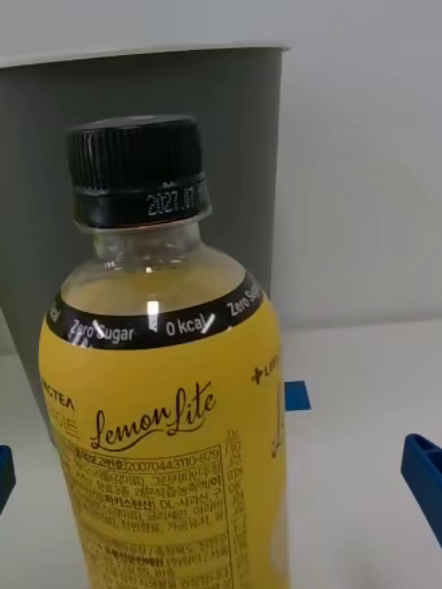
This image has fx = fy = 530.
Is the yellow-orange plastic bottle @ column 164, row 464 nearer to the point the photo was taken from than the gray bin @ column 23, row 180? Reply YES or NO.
YES
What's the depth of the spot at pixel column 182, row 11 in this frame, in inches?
The camera is separated from the spot at pixel column 182, row 11 by 14.2 inches.
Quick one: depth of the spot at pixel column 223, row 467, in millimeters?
The estimated depth of the spot at pixel column 223, row 467 from the camera is 120 millimeters.
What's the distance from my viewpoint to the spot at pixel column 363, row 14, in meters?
The spot at pixel column 363, row 14 appears at a camera distance of 0.369 meters.
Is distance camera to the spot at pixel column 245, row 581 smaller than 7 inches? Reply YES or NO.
YES
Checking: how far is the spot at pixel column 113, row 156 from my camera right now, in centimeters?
The spot at pixel column 113, row 156 appears at a camera distance of 10.5 centimeters.
